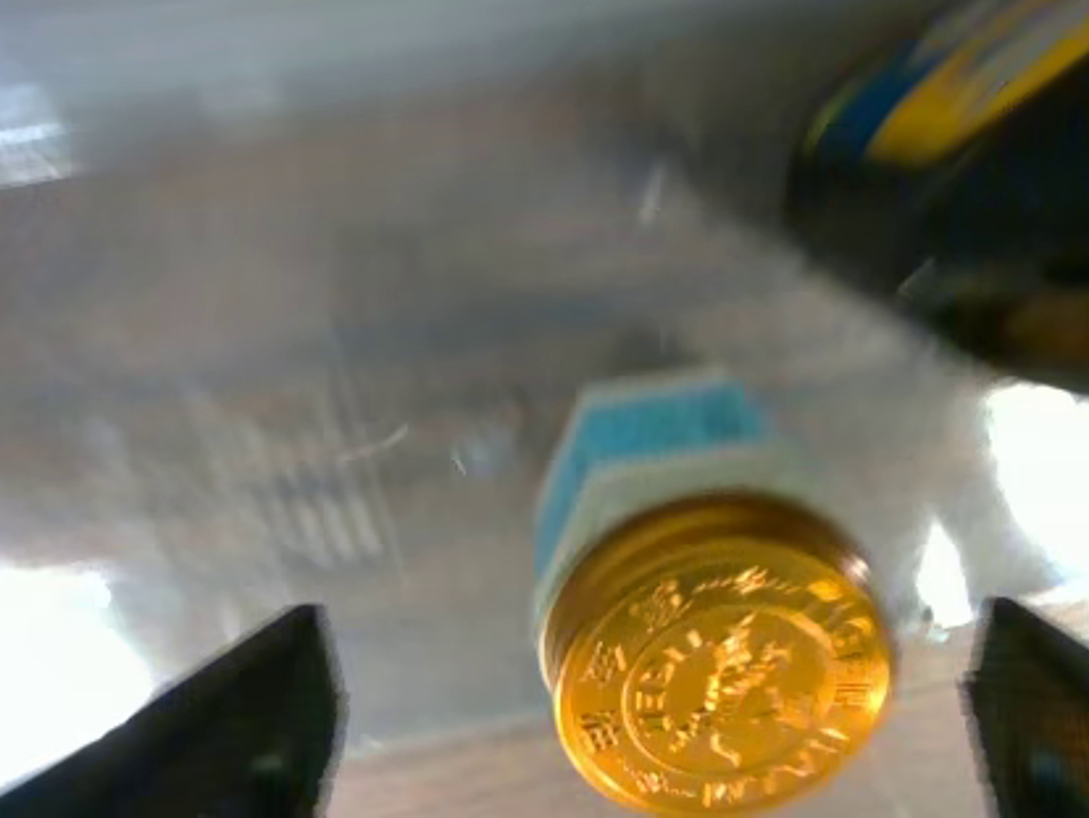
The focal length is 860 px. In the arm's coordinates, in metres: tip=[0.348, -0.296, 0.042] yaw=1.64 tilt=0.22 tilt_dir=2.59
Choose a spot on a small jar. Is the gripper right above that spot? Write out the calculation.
Small jar: at (708, 635)
Spot straight below the gripper: (653, 649)
Offset right in the picture ≈ 0.005 m
Offset up in the picture ≈ 0.005 m
Picture right, in the arm's axes = (cos(yaw), sin(yaw)) = (cos(1.64), sin(1.64)) = (-0.069, 0.998)
Picture up, in the arm's axes = (-sin(yaw), cos(yaw)) = (-0.998, -0.069)
Move = offset right × picture right + offset up × picture up = 0.005 × (-0.069, 0.998) + 0.005 × (-0.998, -0.069) = (-0.005, 0.005) m
Goal = tip + move = (0.348, -0.296) + (-0.005, 0.005) = (0.343, -0.291) m
Length of the move = √((-0.005)² + 0.005²) = 0.007 m
Lined up (within 0.02 m)? 0.007 < 0.02, so yes
